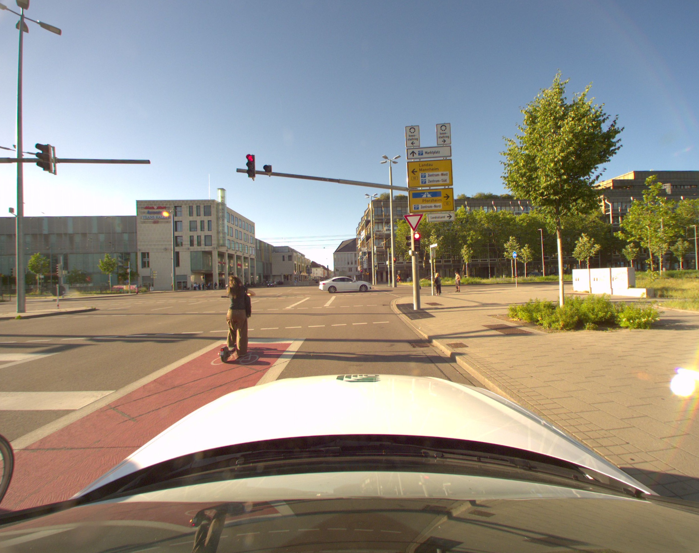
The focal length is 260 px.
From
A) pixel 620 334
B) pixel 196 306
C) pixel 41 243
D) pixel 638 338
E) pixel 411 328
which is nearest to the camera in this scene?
pixel 638 338

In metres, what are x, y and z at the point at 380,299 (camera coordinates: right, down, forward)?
(1.61, 1.51, 16.06)

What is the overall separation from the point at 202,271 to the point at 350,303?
60.0m

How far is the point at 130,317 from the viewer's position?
34.7 ft

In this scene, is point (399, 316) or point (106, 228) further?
point (106, 228)

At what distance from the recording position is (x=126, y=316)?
11.2 metres

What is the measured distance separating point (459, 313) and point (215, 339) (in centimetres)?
778

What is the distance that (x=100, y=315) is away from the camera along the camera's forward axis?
11.4 meters

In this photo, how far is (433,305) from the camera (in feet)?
40.5

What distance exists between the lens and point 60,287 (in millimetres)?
14124

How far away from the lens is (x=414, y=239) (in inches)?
2267

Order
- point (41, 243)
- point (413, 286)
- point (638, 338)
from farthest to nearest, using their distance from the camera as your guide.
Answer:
point (41, 243)
point (413, 286)
point (638, 338)

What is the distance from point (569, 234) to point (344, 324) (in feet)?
237

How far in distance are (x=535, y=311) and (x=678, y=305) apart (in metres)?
5.16

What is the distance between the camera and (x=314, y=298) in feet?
60.2

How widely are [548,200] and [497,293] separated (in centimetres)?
1075

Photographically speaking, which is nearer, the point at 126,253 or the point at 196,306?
the point at 196,306

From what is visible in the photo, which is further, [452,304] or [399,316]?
[452,304]

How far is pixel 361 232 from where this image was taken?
77116 mm

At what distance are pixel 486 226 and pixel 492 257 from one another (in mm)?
18852

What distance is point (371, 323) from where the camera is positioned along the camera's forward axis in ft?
27.4

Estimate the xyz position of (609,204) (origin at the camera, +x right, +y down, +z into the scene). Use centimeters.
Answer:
(6804, -1846, 6982)

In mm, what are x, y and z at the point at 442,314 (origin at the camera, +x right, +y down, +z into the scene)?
(3200, 1397, 9474)
